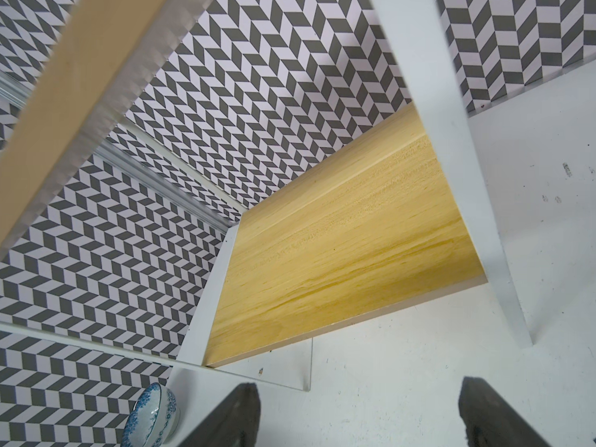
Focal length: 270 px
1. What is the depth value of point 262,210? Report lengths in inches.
Estimated at 14.4 inches.
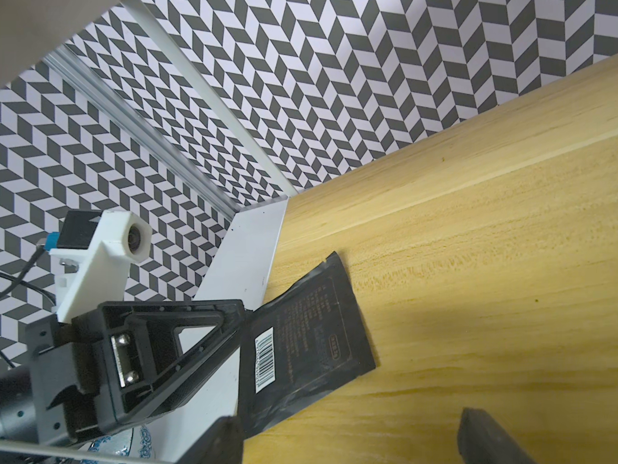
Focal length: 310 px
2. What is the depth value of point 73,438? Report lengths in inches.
Estimated at 6.7 inches.
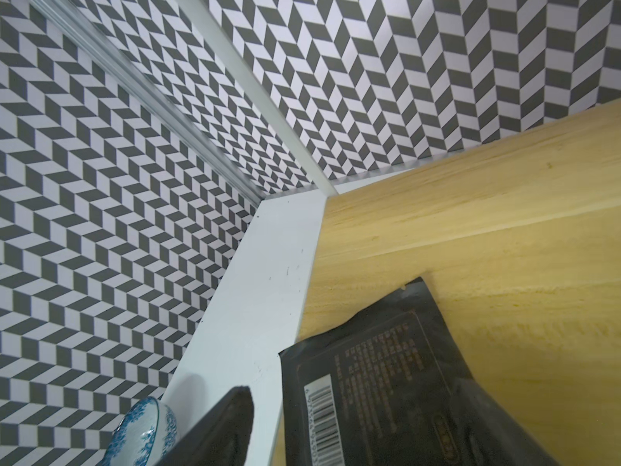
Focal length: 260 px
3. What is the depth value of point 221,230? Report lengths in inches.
Estimated at 24.9 inches.
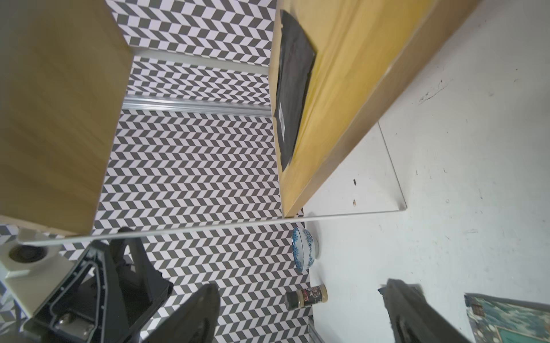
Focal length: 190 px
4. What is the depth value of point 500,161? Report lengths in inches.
Estimated at 6.2 inches.
